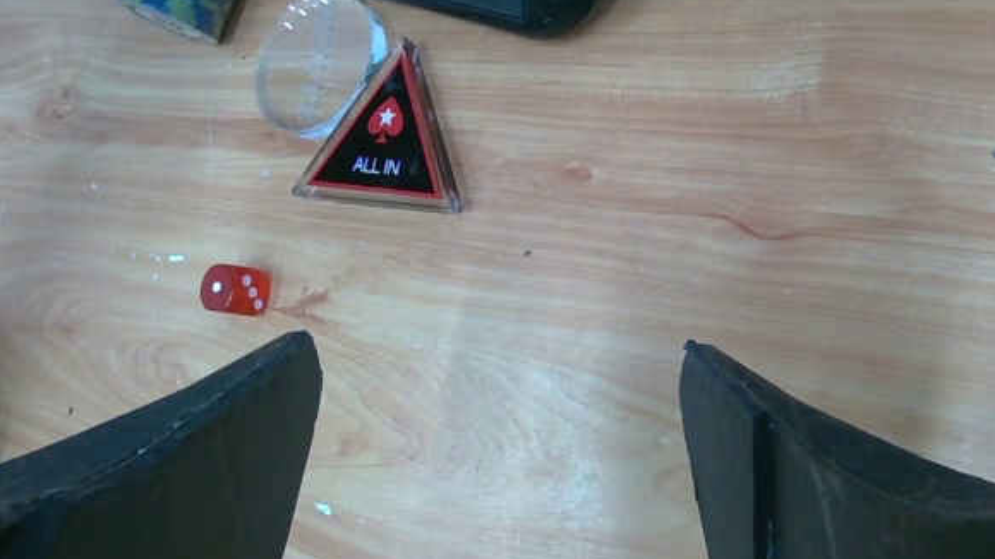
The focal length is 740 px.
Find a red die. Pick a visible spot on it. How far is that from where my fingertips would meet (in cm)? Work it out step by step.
Where the fingertips would meet: at (496, 353), depth ≈ 14.9 cm
Red die: at (232, 285), depth ≈ 26.5 cm
Forward = object depth - fingertip depth = 26.5 - 14.9 = 11.6 cm
Right of the fingertips ≈ -10.0 cm
Down from the fingertips ≈ -1.0 cm
Total distance = √(forward² + right² + down²) = √(11.6² + (-10.0)² + (-1.0)²) = 15.3 cm
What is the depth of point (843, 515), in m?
0.071
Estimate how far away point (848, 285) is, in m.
0.192
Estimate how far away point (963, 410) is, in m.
0.176
